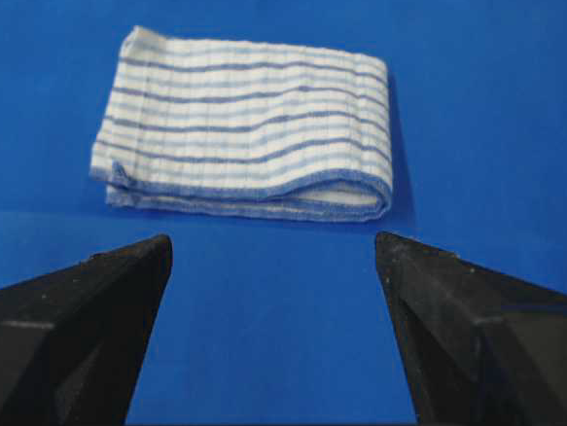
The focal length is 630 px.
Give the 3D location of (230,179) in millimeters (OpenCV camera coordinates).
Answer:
(-31, -20, 375)

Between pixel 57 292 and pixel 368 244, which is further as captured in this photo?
pixel 368 244

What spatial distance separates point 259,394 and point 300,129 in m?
0.163

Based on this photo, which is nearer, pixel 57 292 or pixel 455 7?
pixel 57 292

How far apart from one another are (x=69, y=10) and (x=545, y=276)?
1.280 ft

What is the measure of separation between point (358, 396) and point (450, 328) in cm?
20.9

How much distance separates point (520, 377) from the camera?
0.079m

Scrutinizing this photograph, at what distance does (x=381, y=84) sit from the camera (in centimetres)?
42.8

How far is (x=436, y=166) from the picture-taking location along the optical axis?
39.8 centimetres

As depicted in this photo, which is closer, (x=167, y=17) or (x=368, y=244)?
(x=368, y=244)

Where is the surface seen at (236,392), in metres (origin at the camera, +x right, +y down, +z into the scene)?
(-0.022, 0.085, 0.298)

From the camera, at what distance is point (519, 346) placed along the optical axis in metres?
0.083

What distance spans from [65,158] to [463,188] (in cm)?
24.5

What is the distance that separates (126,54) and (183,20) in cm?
7.7

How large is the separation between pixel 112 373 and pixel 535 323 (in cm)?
8.0

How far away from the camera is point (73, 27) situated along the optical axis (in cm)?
47.5

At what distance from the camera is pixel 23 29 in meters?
0.471

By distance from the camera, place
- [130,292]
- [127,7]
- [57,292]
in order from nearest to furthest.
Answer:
[57,292] → [130,292] → [127,7]

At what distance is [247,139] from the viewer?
1.302ft

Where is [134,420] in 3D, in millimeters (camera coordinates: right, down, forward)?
(-68, 96, 289)

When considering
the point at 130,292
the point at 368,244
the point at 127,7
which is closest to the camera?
the point at 130,292

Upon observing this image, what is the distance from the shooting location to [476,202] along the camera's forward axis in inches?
14.96

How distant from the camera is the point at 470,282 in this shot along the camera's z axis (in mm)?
107
